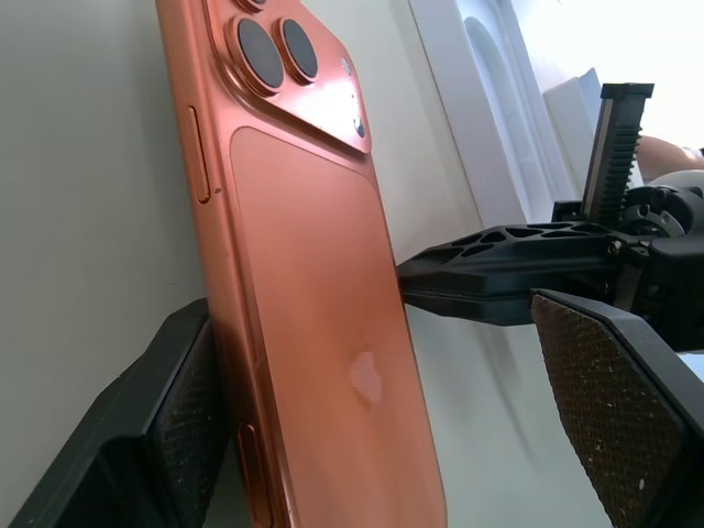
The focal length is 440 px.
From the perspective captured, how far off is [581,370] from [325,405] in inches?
1.95

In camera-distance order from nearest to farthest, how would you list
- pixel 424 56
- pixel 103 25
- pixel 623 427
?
pixel 623 427 < pixel 103 25 < pixel 424 56

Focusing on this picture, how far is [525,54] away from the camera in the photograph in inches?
12.70

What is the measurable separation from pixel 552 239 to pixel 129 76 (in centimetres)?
13.0

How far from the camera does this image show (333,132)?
0.12 m

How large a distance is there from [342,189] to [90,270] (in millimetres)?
65

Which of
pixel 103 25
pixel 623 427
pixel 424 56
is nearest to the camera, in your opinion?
pixel 623 427

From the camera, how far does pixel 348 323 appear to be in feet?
0.35

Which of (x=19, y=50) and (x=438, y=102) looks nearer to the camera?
(x=19, y=50)

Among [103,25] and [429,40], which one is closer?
[103,25]

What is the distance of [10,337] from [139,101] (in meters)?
0.06

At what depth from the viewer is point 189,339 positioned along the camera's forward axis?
7.1cm

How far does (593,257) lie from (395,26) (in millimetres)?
144

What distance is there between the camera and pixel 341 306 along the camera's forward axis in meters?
0.11

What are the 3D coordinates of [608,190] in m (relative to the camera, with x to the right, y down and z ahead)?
(0.094, -0.028, 0.158)

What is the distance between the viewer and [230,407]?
76 mm

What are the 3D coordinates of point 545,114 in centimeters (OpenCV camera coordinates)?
(14.6, -11.5, 32.8)

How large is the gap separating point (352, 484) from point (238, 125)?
7.7cm

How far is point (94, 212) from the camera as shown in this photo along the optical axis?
8.5 centimetres

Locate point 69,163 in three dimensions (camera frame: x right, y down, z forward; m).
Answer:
(-0.056, -0.020, 0.084)

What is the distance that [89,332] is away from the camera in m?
0.08

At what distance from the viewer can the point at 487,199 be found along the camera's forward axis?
0.24m
